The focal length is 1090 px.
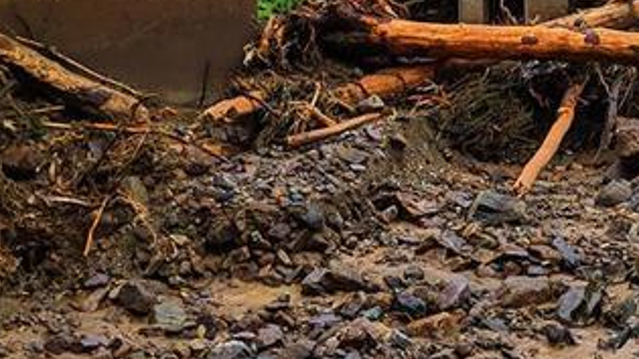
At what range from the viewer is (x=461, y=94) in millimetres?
10686

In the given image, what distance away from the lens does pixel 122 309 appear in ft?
22.8

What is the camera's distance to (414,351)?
6.10 m

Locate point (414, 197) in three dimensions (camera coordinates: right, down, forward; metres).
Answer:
(0.80, 0.15, 9.10)

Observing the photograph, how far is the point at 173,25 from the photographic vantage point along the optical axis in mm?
9129

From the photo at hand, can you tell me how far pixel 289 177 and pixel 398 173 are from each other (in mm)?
1444

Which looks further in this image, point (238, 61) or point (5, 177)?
point (238, 61)

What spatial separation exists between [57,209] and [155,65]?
2.00 m

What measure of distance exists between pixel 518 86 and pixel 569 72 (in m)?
0.61

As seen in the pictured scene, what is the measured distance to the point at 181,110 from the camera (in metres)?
9.29

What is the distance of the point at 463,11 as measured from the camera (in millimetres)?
13077

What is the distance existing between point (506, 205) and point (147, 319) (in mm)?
3284

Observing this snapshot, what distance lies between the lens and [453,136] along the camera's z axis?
1058cm

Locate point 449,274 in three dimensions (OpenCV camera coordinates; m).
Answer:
(0.90, 0.66, 7.56)

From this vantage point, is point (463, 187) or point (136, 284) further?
point (463, 187)

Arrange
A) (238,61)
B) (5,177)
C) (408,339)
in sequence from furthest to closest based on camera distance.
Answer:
(238,61) → (5,177) → (408,339)

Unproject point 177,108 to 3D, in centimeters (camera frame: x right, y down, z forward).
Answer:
(-118, -60, 929)

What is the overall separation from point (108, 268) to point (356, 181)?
7.49 ft

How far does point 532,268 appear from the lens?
754cm

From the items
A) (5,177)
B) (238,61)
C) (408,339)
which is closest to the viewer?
(408,339)

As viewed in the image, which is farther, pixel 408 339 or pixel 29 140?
pixel 29 140

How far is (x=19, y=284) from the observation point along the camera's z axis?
281 inches

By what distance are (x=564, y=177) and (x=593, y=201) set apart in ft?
3.21
